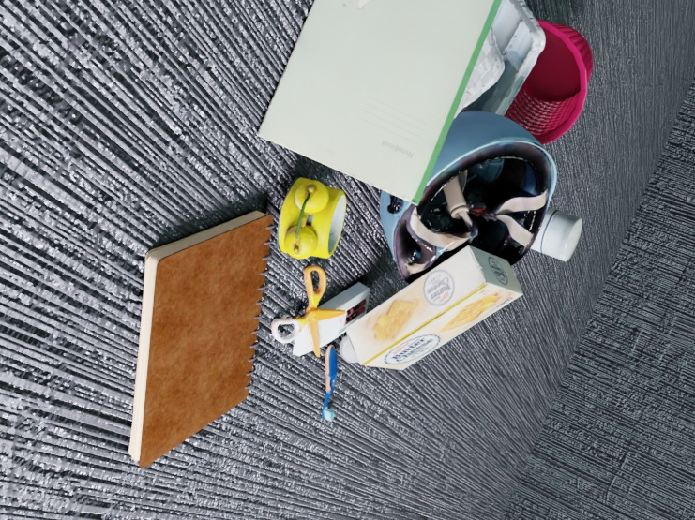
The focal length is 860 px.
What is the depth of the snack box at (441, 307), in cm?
110.6
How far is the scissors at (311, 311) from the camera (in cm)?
102.7
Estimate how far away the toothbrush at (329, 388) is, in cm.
116.5
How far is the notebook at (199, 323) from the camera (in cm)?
84.8
